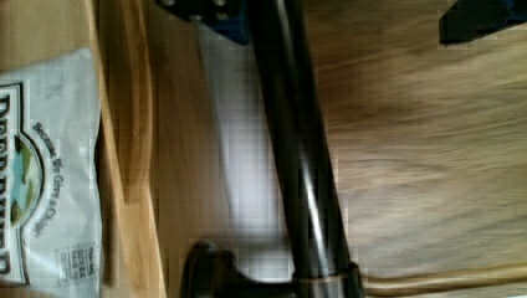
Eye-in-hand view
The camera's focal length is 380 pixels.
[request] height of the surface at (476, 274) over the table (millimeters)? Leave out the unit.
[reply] 0
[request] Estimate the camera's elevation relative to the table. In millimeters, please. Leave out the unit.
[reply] 215
